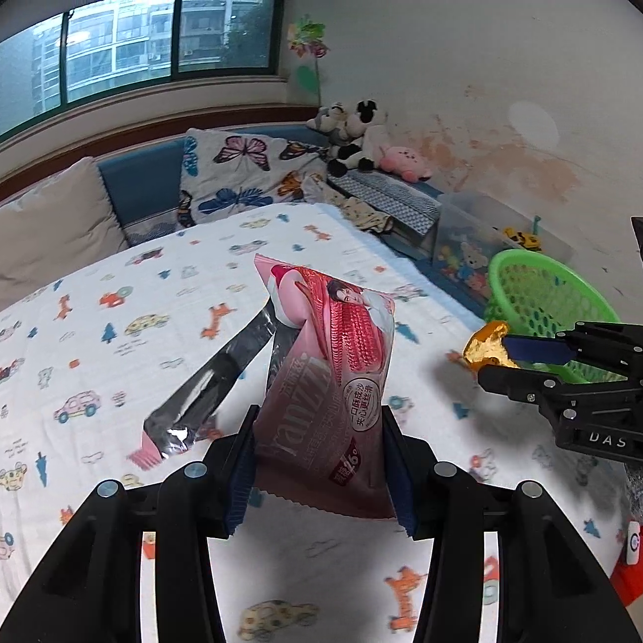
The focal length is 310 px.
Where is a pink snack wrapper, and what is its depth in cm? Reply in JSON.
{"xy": [319, 449], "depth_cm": 9.9}
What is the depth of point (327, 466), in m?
0.10
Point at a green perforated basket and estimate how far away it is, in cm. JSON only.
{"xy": [541, 298], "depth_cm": 42.0}
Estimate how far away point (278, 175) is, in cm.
102.0
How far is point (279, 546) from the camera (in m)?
0.16
